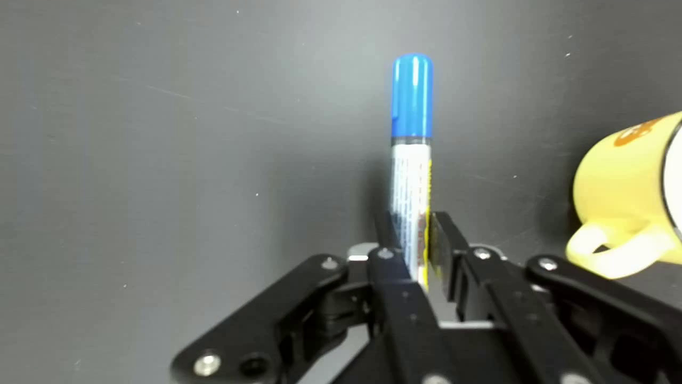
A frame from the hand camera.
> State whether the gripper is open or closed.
The gripper is mostly closed, with its fingers around a marker.
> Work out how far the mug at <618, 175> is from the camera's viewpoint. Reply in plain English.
The mug at <618, 175> sits about 22.7 cm away.
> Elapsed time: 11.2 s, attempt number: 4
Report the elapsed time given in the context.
11.2 s
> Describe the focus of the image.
Slightly soft and blurry.
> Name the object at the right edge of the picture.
It is a yellow mug with a handle.
